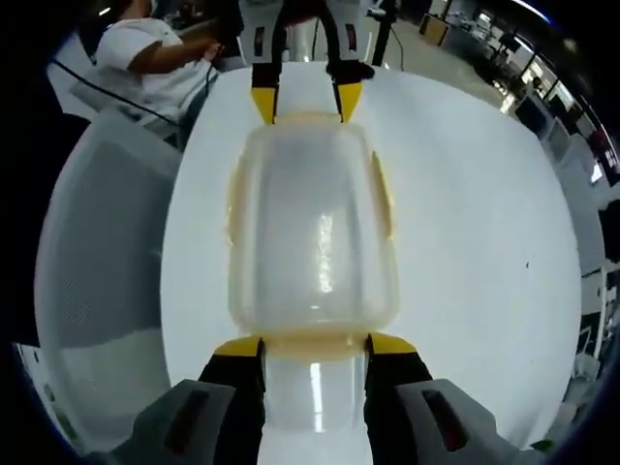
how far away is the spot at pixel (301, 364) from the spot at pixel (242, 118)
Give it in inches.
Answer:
~14.1 in
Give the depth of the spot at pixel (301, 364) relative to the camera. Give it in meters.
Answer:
~0.190 m
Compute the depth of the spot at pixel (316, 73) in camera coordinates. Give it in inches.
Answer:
~12.9 in
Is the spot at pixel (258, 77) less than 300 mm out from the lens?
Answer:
yep
